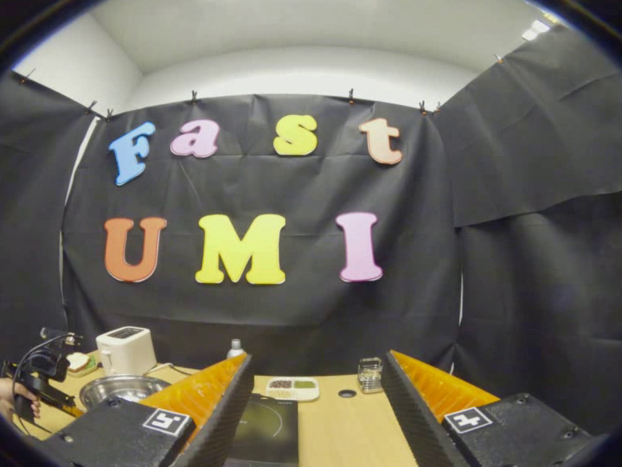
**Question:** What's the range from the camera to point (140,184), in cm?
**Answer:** 104.4

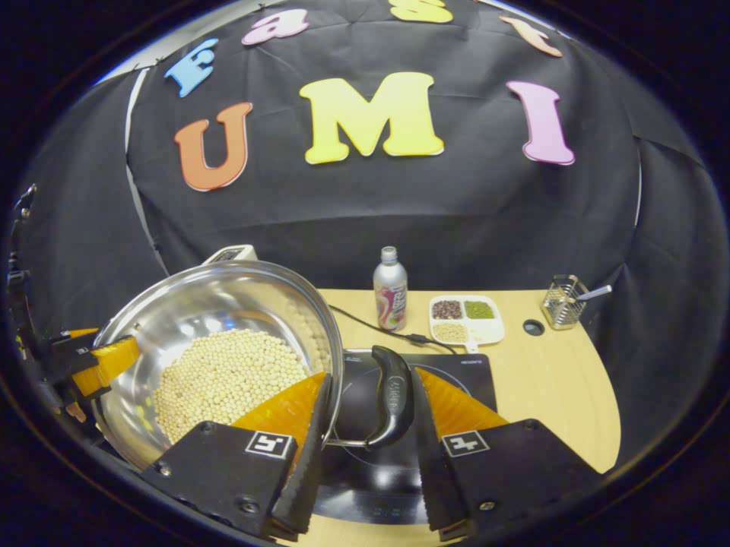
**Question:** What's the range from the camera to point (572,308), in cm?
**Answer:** 37.7

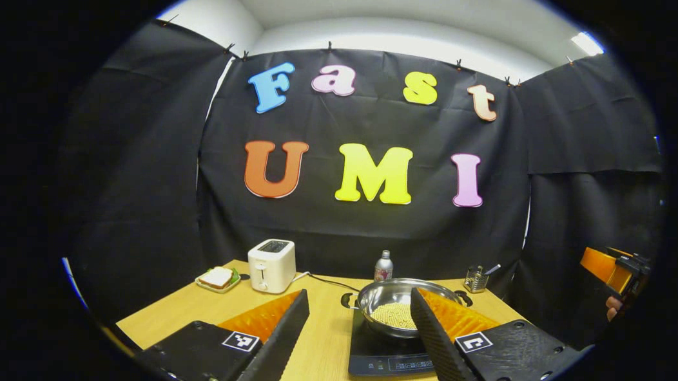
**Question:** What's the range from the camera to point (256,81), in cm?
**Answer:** 96.9

